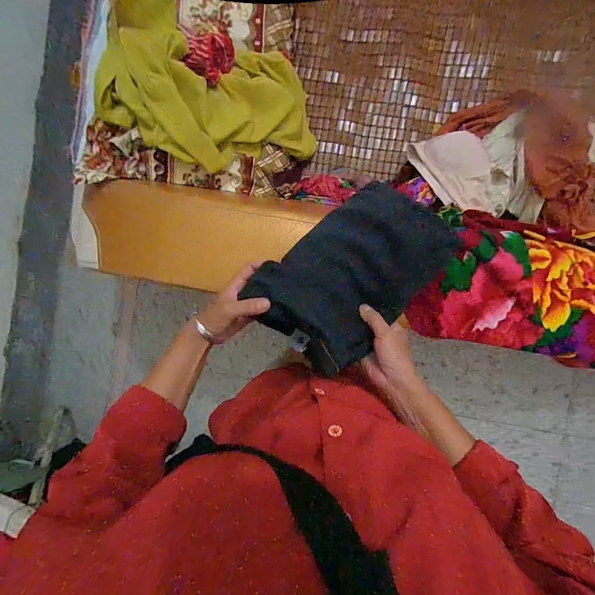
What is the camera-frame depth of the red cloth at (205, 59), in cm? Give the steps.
Opposite edges: (210, 31), (210, 87)
True size parallel to the image plane ≈ 11.0 cm
Apparent size = 87 - 31 = 56 px
Focal length ≈ 290 px
Distance from the camera = focal length * true size / apparent size = 290 * 11.0 / 56 = 57.0 cm
